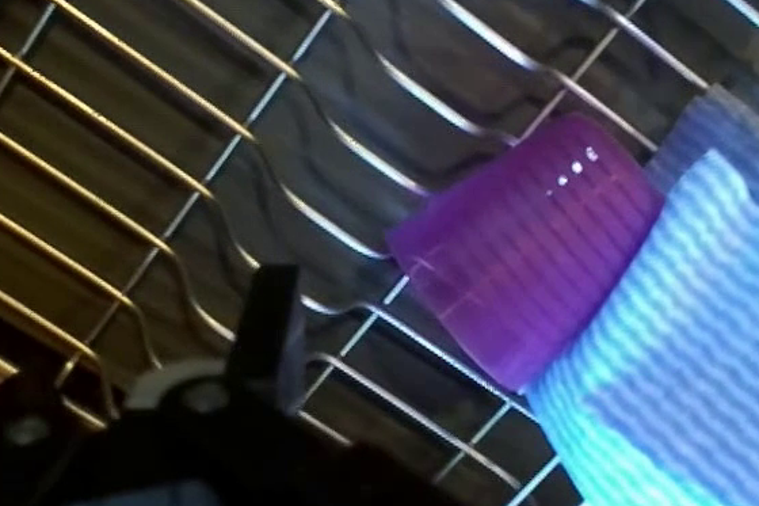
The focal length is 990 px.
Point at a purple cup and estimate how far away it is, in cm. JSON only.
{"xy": [513, 251], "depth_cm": 33.7}
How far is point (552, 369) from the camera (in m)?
0.359
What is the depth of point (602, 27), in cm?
38.0
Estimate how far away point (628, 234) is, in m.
0.336
